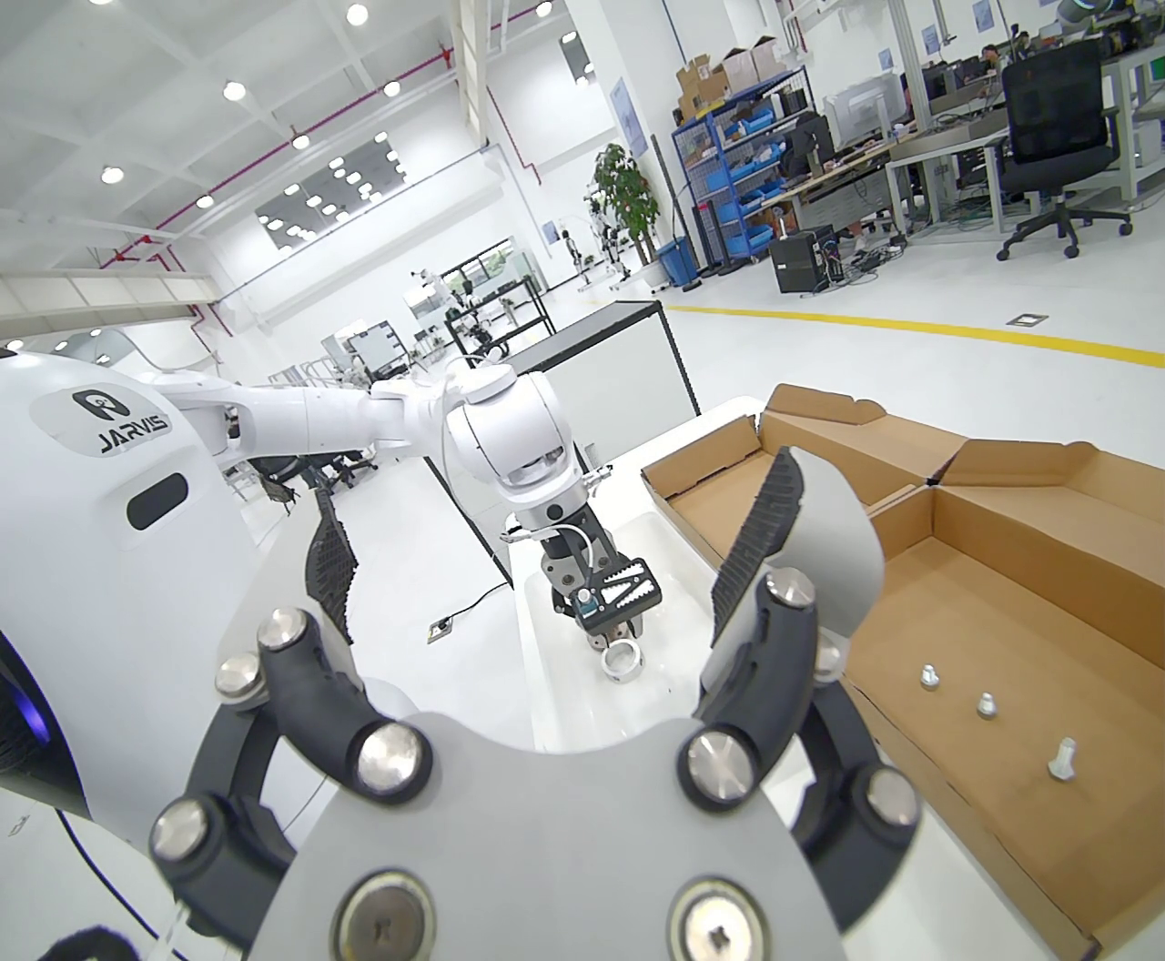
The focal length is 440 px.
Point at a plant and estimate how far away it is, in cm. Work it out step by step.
Pixel: (624, 188)
Edge pixels: (613, 214), (650, 191)
Apparent size = √((650 - 613)² + (214 - 191)²) = 44 px
Actual size ≈ 49.1 cm
Distance = focal length × actual size / apparent size = 440 × 49.1 / 44 = 491.0 cm
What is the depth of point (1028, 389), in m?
1.504
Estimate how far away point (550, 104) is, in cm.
587.7
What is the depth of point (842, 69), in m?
4.464
